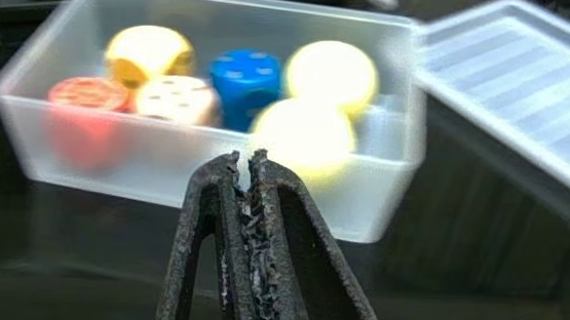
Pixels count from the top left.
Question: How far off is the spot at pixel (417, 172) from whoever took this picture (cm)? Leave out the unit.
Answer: 50.1

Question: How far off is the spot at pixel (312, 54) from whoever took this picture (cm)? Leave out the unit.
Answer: 48.9

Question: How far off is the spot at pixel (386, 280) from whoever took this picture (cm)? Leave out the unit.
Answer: 41.9

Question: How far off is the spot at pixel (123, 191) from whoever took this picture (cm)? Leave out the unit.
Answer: 44.1

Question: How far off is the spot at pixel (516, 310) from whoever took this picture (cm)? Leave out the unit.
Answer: 41.4

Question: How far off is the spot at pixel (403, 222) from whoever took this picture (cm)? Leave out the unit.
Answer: 45.9

